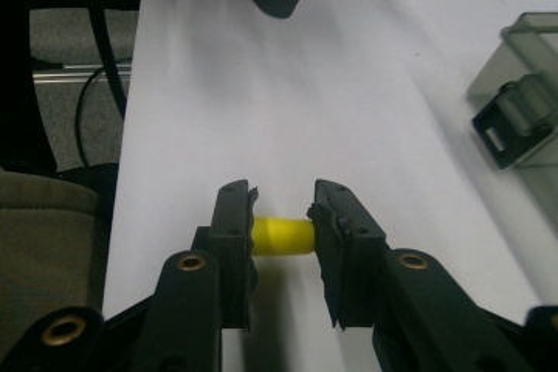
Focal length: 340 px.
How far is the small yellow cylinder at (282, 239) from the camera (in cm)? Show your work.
Physical size ~ 1.1 cm
Edge pixels: (282, 217), (282, 254)
Apparent size = 254 - 217 = 37 px
Depth = focal length * physical size / apparent size = 340 * 1.1 / 37 = 10.1 cm
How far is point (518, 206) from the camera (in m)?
0.139
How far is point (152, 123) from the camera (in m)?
0.154
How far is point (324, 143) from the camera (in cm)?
15.3
